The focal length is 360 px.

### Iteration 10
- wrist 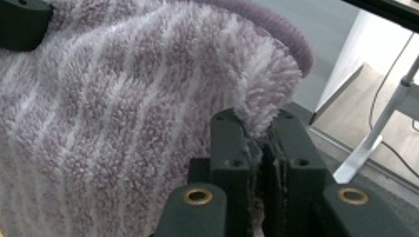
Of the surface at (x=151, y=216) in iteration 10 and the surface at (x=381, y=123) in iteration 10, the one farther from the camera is the surface at (x=381, y=123) in iteration 10.
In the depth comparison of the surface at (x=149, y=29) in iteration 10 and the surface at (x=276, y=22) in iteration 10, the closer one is the surface at (x=276, y=22) in iteration 10.

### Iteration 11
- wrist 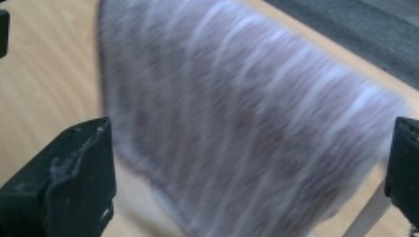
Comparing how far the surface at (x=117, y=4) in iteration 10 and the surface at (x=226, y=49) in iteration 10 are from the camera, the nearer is the surface at (x=226, y=49) in iteration 10.
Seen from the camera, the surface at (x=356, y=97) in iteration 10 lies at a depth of 202.4 centimetres.
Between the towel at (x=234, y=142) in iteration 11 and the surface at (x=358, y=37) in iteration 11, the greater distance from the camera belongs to the surface at (x=358, y=37) in iteration 11.
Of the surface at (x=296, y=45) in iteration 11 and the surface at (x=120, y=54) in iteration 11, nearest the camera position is the surface at (x=296, y=45) in iteration 11.
